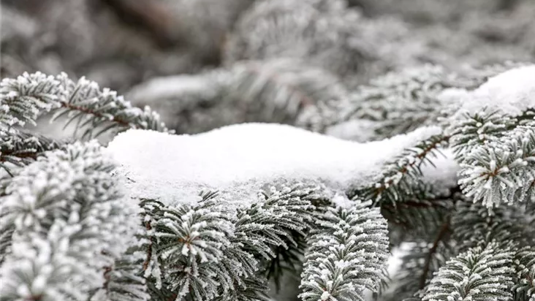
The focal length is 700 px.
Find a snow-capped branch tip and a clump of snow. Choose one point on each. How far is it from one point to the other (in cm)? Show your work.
Snow-capped branch tip: at (344, 258), depth ≈ 46.7 cm
Clump of snow: at (252, 161), depth ≈ 53.8 cm
Gap across the image ≈ 9.7 cm
Depth gap = 53.8 − 46.7 = 7.1 cm
Total distance = √(gap across the image² + depth gap²) = √(9.7² + 7.1²) = 12.0 cm
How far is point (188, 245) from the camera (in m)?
0.446
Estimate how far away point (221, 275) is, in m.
0.462
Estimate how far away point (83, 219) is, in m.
0.413
